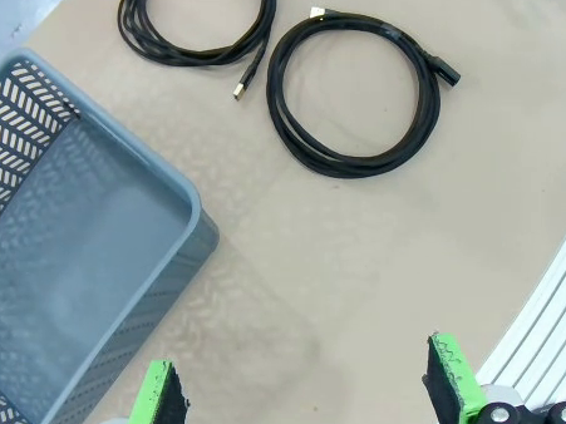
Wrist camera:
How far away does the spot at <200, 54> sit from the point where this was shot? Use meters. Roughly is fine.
about 0.42 m
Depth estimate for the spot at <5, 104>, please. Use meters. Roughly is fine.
about 0.34 m
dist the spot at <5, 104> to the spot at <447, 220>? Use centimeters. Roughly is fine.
about 41 cm
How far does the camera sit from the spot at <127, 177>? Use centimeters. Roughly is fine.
about 42 cm
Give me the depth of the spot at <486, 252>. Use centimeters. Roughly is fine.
about 39 cm
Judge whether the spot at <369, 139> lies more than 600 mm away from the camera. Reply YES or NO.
NO
